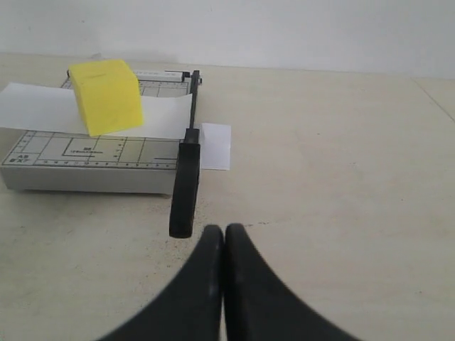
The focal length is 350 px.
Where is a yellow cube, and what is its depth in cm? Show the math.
Location: (106, 84)
Opposite edges: (100, 61), (115, 130)
Size in pixels = √((115 - 100)² + (130 - 61)²) = 71 px
True size ≈ 8.3 cm
Distance from the camera = focal length × true size / size in pixels = 350 × 8.3 / 71 = 40.9 cm
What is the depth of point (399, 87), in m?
0.630
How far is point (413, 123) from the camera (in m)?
0.531
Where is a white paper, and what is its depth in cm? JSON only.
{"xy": [215, 135], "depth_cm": 47.8}
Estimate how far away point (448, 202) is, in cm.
39.4
